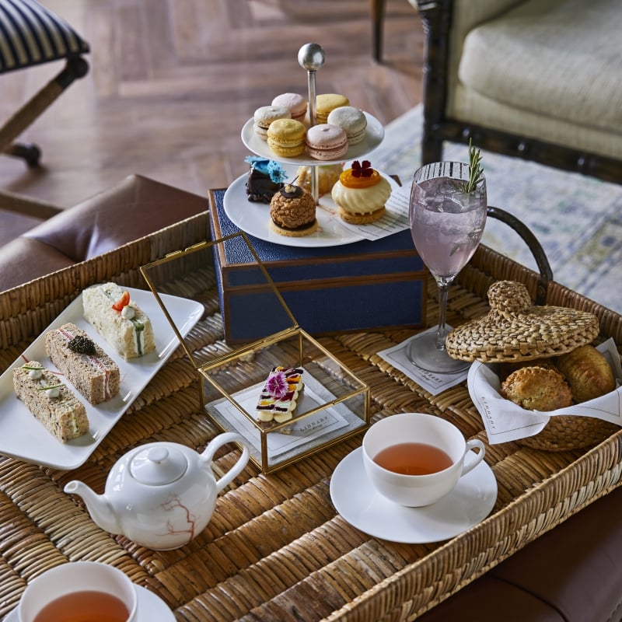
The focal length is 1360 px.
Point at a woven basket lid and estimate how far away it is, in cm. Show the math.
Position in the image: (520, 329)
Endpoints: (447, 335), (598, 323)
Apparent span = sqrt((598 - 447)^2 + (335 - 323)^2) = 151 px
True span ≈ 15.0 cm
Distance = focal length * true span / apparent span = 1360 * 15.0 / 151 = 135.1 cm
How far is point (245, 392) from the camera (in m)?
1.36
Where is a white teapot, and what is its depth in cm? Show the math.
Position in the image: (161, 493)
Endpoints: (91, 516), (248, 459)
Apparent span = sqrt((248 - 91)^2 + (516 - 459)^2) = 167 px
True span ≈ 14.6 cm
Distance = focal length * true span / apparent span = 1360 * 14.6 / 167 = 118.9 cm
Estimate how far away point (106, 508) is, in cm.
118.5
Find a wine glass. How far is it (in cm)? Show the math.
Position in the image: (445, 242)
Endpoints: (431, 371), (470, 147)
Apparent span = sqrt((470 - 431)^2 + (371 - 147)^2) = 227 px
True span ≈ 22.7 cm
Distance = focal length * true span / apparent span = 1360 * 22.7 / 227 = 136.0 cm
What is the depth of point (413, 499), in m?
1.21
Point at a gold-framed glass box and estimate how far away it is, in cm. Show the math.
Position in the image: (257, 358)
Endpoints: (176, 253), (327, 446)
Apparent span = sqrt((327 - 176)^2 + (446 - 253)^2) = 245 px
True span ≈ 24.9 cm
Distance = focal length * true span / apparent span = 1360 * 24.9 / 245 = 138.2 cm
